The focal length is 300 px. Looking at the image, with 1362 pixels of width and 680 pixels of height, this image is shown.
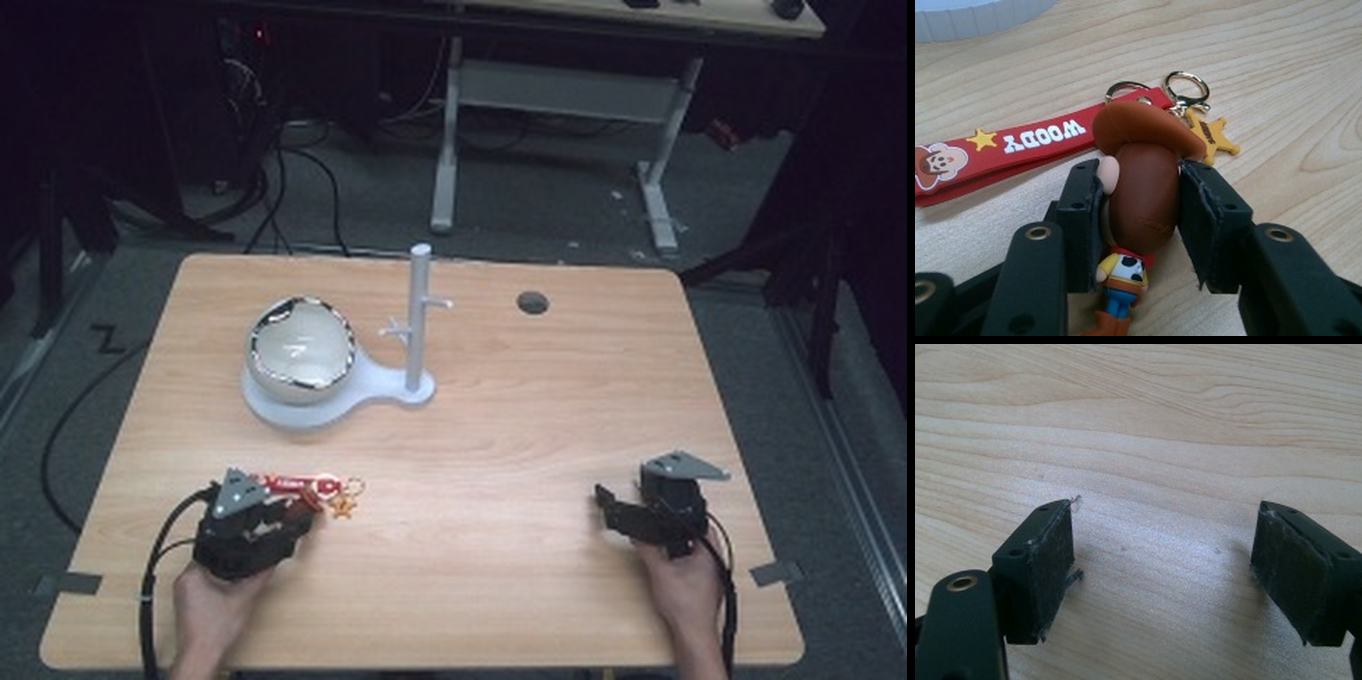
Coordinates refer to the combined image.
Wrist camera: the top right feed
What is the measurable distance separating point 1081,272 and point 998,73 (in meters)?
0.107

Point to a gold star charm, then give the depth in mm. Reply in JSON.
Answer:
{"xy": [1210, 132], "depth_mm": 138}

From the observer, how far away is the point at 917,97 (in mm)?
119

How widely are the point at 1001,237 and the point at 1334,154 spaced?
0.154 m

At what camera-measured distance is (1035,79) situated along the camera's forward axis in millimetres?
138

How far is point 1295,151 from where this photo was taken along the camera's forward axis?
0.150 metres

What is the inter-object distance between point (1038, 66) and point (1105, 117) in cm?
7.2

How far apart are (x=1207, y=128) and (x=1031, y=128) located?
3.00 inches

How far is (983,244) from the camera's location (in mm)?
96

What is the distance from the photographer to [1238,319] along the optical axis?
0.339ft

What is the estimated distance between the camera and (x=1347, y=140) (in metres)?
0.162

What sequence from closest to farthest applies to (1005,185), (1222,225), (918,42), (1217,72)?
(1222,225) < (1005,185) < (918,42) < (1217,72)

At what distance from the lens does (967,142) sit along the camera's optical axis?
0.331 feet

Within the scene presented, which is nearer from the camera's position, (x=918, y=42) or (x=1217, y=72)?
(x=918, y=42)

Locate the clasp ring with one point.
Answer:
(1186, 87)

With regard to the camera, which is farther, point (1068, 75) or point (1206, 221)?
point (1068, 75)

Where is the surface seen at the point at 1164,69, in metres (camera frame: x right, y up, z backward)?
(0.013, 0.052, -0.161)

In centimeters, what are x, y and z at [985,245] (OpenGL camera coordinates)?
(-5.1, -2.6, -9.6)

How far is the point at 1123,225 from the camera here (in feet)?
0.270
